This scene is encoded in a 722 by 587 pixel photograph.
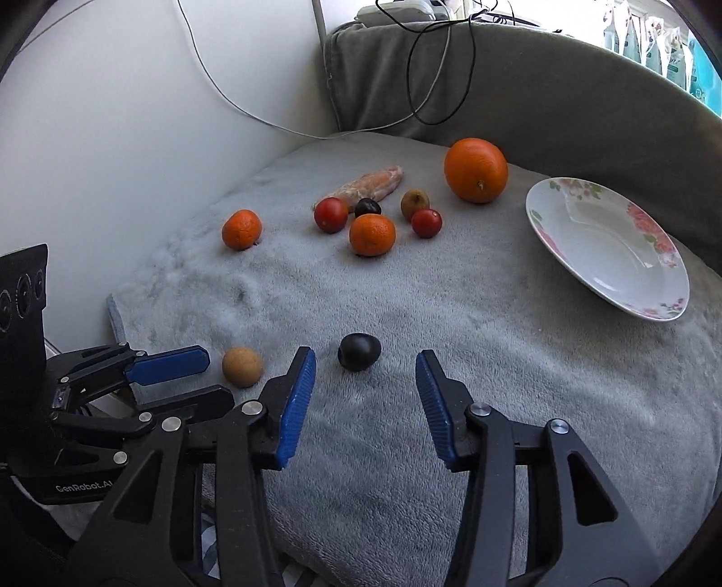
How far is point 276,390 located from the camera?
8.7 cm

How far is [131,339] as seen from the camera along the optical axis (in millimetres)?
191

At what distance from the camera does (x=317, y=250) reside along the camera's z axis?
0.230 metres

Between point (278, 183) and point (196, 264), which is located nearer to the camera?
point (196, 264)

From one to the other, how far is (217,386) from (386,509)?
101 mm

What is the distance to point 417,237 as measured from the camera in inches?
8.91

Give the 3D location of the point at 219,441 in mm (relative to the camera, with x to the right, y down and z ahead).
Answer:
(-38, 42, 59)

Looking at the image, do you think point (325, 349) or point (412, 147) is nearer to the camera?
point (325, 349)

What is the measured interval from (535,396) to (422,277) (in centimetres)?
11.2

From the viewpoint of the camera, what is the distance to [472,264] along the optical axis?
0.196 meters

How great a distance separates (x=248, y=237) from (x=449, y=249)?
17.6cm

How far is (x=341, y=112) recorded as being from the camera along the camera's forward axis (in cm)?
43.1

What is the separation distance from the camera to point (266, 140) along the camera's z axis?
0.375 metres

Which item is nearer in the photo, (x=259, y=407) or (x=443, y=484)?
(x=259, y=407)

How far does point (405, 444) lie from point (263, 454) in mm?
81

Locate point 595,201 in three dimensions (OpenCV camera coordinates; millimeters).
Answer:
(238, -86, 201)

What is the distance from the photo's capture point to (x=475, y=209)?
241 millimetres
